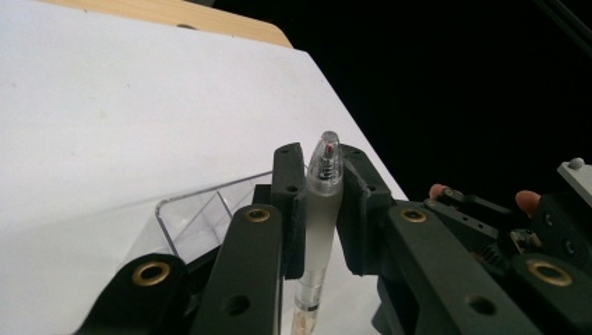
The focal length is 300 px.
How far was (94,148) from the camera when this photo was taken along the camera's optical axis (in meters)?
0.26

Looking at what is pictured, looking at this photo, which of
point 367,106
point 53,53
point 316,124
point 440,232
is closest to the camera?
point 440,232

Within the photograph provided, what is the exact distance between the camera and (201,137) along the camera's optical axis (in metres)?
0.33

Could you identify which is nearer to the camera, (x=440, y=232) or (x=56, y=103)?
(x=440, y=232)

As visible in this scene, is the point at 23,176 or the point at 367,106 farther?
the point at 367,106

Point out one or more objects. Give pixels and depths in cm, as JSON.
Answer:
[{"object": "translucent pen", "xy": [321, 210], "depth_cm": 9.5}]

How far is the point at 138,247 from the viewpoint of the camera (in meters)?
0.24

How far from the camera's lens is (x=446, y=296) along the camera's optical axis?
50mm

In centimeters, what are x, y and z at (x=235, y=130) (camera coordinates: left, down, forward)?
(7.3, -4.5, 37.2)

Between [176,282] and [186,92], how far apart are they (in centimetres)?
33.6

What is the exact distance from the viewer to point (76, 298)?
0.20m

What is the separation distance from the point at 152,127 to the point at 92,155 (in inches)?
2.53

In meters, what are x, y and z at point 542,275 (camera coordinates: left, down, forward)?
(-0.047, 0.021, 0.057)

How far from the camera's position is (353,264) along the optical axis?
0.288 feet

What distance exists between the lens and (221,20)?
1.720ft

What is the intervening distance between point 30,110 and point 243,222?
10.64 inches

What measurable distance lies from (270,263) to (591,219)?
191 mm

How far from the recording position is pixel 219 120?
1.195 feet
